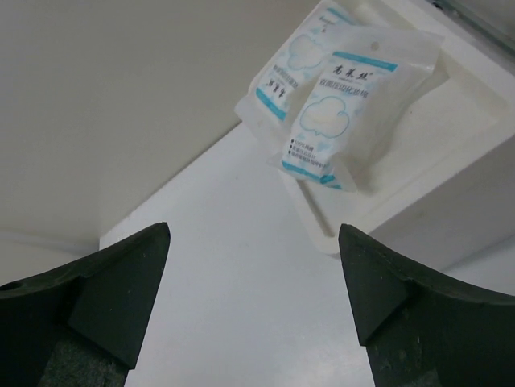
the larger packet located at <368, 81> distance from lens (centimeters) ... 26.9
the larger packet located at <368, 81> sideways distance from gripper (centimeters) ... right by 9.4
